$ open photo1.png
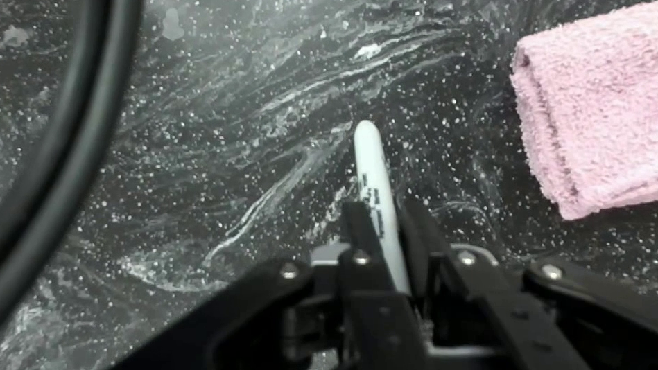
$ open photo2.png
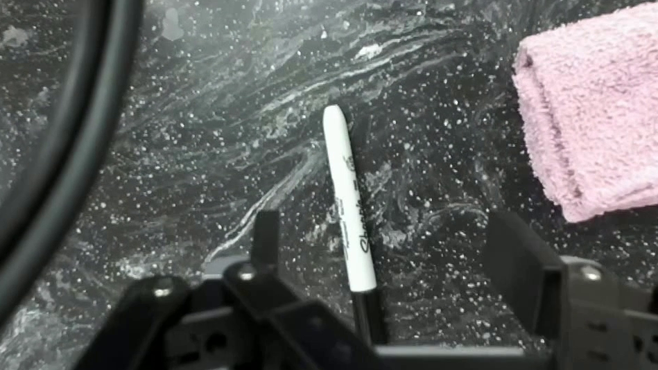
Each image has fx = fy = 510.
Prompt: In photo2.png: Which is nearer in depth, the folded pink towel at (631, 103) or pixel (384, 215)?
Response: The folded pink towel at (631, 103).

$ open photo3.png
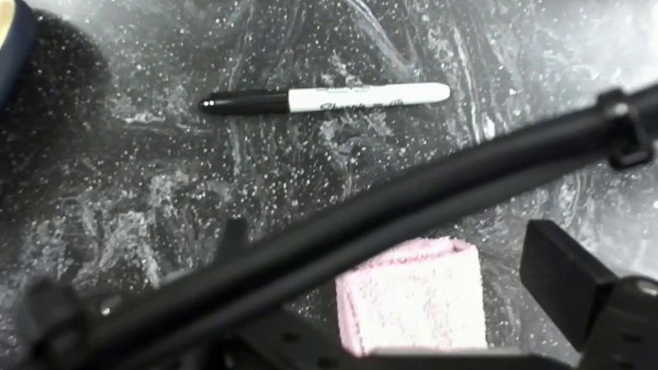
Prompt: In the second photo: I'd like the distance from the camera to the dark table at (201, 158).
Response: Roughly 25.7 cm.

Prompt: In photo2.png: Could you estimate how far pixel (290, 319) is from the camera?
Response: Roughly 9.5 cm.

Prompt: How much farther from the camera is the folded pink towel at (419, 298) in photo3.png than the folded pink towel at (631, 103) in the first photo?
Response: 6.7 cm.

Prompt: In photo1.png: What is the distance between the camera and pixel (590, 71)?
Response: Roughly 21.0 cm.

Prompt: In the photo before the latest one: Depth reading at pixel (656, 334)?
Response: Roughly 11.9 cm.

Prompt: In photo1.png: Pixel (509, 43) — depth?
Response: Roughly 23.6 cm.

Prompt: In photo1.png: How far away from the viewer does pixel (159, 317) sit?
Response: Roughly 26.7 cm.

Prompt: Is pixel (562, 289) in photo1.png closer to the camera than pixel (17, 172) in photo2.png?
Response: Yes.

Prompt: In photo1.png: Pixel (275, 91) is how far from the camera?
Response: Roughly 25.3 cm.

